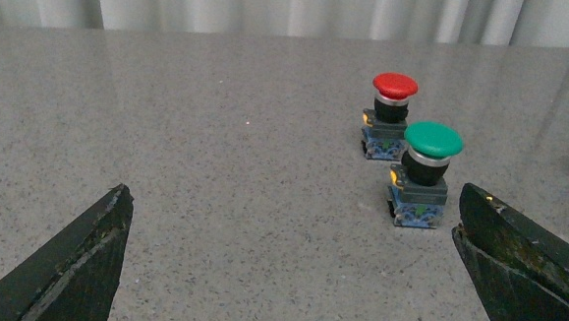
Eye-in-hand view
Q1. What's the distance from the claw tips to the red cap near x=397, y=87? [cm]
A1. 26.6 centimetres

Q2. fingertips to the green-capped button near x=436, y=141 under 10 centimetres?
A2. no

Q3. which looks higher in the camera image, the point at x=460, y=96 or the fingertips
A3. the point at x=460, y=96

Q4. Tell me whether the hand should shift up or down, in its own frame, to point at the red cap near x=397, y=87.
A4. down

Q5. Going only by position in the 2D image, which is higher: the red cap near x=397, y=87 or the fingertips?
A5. the red cap near x=397, y=87

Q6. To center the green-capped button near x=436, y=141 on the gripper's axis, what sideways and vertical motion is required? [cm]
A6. 11.4 centimetres right, then 8.1 centimetres down

